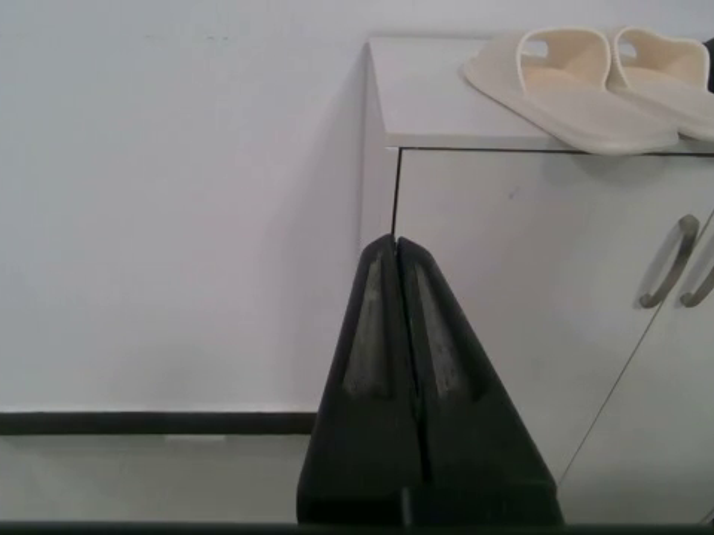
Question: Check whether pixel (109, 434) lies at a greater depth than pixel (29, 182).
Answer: Yes

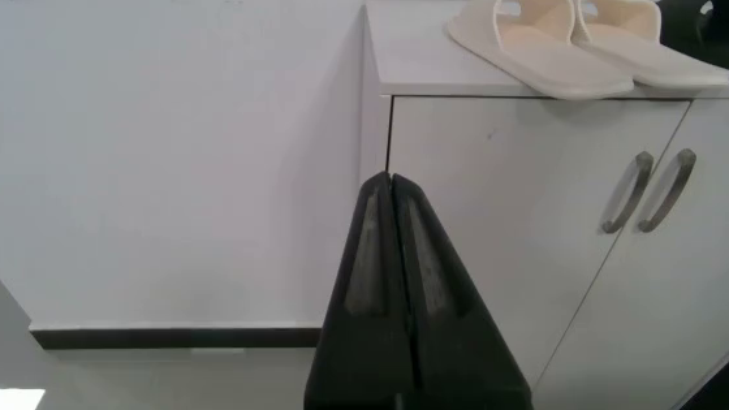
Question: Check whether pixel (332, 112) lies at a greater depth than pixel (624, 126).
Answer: Yes

